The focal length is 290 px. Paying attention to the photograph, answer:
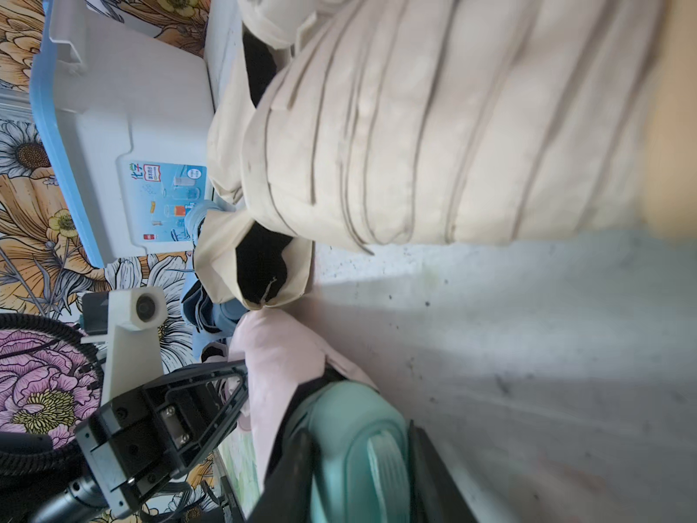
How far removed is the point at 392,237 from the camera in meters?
0.079

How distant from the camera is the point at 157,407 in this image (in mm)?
216

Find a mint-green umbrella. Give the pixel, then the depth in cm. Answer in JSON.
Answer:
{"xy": [358, 430], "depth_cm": 7.6}

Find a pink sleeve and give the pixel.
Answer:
(277, 357)

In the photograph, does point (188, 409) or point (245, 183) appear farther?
point (188, 409)

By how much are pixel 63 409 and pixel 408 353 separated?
828mm

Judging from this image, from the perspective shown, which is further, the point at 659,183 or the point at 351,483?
the point at 351,483

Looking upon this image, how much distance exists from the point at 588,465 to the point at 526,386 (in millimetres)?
20

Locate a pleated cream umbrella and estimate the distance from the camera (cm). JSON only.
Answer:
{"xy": [426, 136], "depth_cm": 5.8}

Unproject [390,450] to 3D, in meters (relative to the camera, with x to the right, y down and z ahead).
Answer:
(0.011, 0.046, 0.073)

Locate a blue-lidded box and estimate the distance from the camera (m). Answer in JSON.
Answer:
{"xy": [131, 113], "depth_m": 0.379}

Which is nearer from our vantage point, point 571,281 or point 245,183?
point 571,281

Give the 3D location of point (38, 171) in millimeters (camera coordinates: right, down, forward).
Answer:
(-654, -176, 659)

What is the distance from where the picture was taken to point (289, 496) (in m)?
0.064

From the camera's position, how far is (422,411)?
110mm

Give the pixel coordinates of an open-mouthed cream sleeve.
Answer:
[218, 253]

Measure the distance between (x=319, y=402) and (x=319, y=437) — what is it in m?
0.012

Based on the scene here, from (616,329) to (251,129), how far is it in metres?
0.124

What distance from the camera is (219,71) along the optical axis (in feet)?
1.369

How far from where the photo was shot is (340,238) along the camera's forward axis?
95mm

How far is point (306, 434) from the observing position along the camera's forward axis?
84mm

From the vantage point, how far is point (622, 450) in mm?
60
